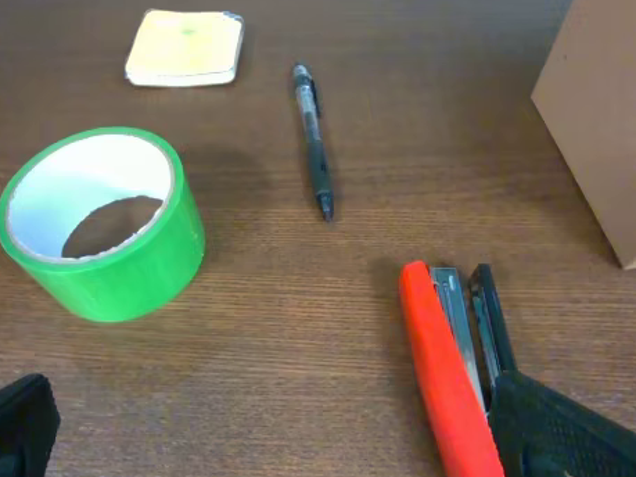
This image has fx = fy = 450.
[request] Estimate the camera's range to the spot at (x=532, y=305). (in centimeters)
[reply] about 22.4 cm
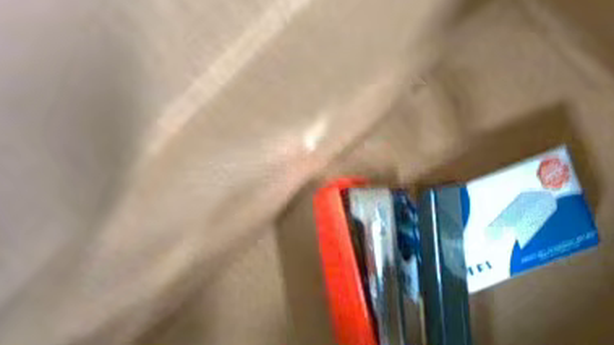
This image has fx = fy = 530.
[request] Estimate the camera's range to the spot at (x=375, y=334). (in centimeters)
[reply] about 15.2 cm
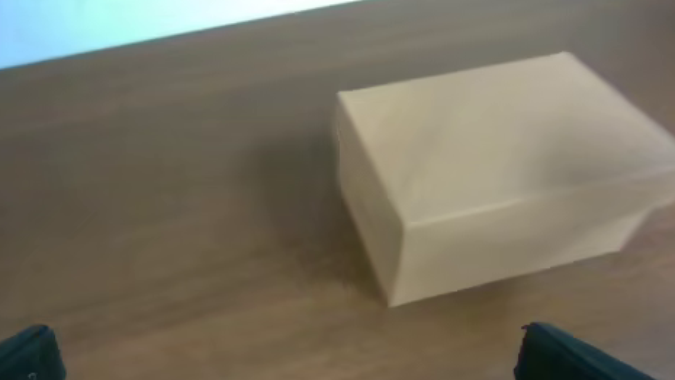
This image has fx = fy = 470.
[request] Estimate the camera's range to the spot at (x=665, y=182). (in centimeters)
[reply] about 31.9 cm
